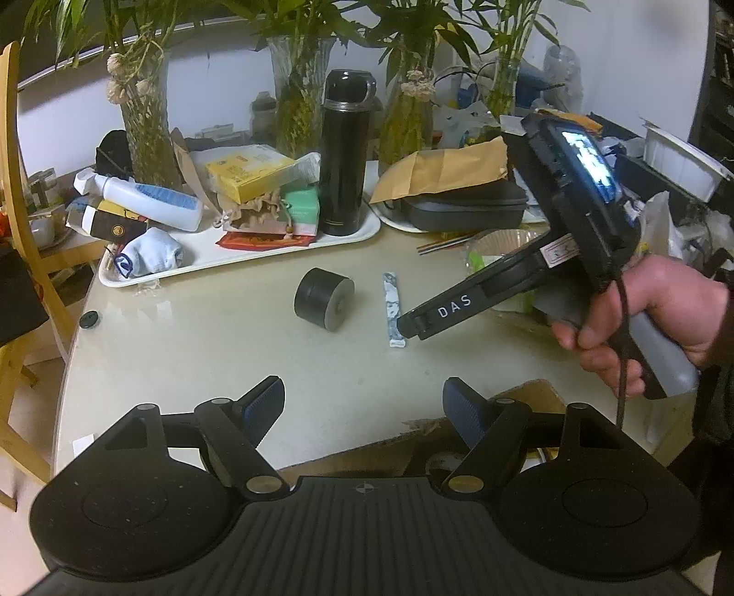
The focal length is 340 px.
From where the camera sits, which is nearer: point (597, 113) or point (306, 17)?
point (306, 17)

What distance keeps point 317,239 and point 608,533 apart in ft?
1.55

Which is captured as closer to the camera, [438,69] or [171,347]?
[171,347]

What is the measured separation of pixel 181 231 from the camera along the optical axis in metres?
0.47

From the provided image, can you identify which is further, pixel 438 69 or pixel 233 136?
pixel 438 69

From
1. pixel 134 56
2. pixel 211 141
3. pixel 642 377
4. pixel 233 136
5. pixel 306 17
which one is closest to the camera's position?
pixel 642 377

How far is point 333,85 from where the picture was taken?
350 millimetres

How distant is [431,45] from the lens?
19.18 inches

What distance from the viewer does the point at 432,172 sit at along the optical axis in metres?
0.45

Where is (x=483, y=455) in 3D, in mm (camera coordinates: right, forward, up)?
(28, 70, -35)

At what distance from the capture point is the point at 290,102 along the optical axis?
44.9cm

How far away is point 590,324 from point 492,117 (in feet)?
2.06

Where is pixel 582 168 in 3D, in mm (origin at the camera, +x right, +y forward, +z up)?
(104, 129, 65)

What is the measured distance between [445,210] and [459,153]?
0.10 meters

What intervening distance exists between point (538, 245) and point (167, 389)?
328 millimetres

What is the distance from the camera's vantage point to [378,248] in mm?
480

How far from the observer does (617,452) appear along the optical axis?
0.06m

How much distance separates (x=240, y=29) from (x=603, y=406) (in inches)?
45.18

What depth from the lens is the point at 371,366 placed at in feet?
1.08

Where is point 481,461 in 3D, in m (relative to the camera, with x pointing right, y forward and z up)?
(0.026, 0.068, -0.035)

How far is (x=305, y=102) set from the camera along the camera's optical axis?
450 mm

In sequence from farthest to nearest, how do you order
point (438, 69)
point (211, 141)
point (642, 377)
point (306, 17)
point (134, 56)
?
point (438, 69), point (211, 141), point (306, 17), point (134, 56), point (642, 377)

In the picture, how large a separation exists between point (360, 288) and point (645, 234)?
1.807ft
